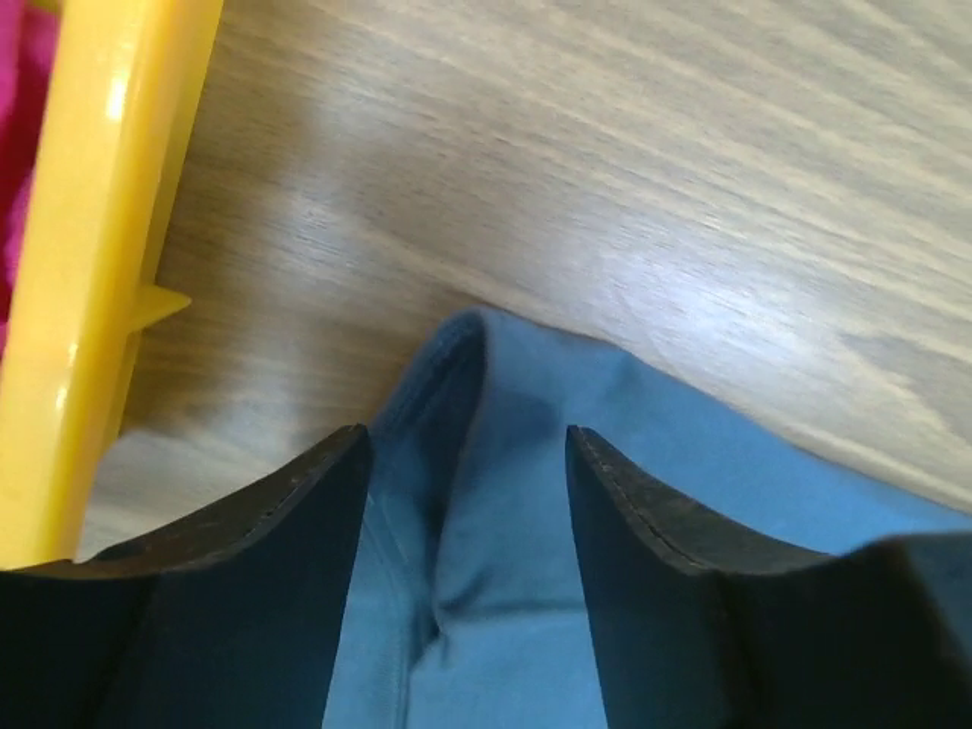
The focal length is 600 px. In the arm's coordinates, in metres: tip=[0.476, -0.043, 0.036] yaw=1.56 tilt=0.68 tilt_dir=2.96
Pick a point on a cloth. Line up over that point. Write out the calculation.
Cloth: pixel (463, 634)
Spot straight below the gripper: (463, 427)
Offset right in the image ≈ 0.000 m
Offset up in the image ≈ -0.067 m
Image right, in the arm's axes = (cos(yaw), sin(yaw)) = (cos(1.56), sin(1.56)) = (0.011, 1.000)
Image up, in the arm's axes = (-sin(yaw), cos(yaw)) = (-1.000, 0.011)
Move = offset right · image right + offset up · image up = 0.000 · (0.011, 1.000) + (-0.067) · (-1.000, 0.011) = (0.067, -0.001) m
Goal = tip + move = (0.476, -0.043) + (0.067, -0.001) = (0.543, -0.044) m
Distance to move = √(0.067² + (-0.001)²) = 0.067 m
Already lined up (within 0.02 m)? 0.067 ≥ 0.02, so no
